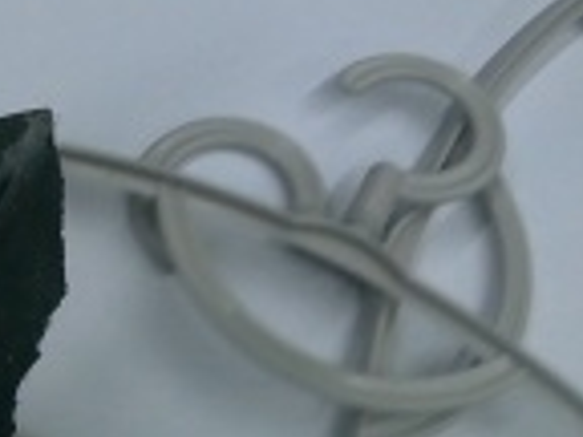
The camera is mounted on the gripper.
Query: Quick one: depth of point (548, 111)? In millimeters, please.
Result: Approximately 349 millimeters.
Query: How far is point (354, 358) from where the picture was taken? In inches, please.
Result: It's about 11.3 inches away.
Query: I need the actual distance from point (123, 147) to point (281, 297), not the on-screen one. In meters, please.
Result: Roughly 0.076 meters.
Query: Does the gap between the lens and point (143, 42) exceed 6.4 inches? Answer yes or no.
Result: Yes.
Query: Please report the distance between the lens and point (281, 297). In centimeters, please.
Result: Close to 29.1 centimeters.
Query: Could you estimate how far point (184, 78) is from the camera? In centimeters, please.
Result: Estimated at 32.5 centimeters.
